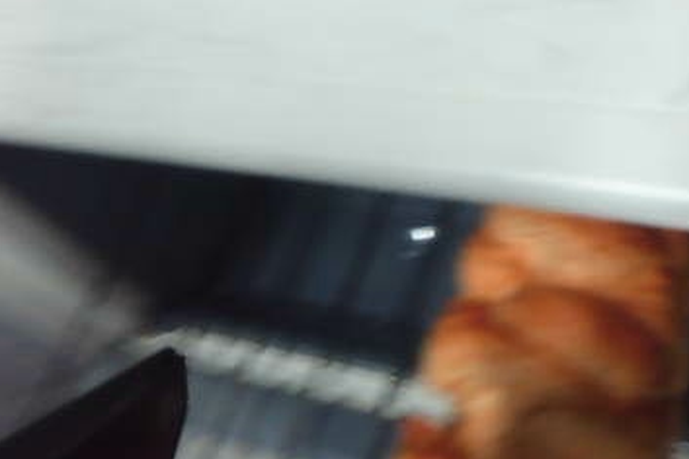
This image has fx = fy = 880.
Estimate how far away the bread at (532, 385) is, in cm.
18.5
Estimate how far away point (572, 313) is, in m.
0.179
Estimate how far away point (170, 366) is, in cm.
11.9
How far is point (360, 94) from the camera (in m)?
0.124
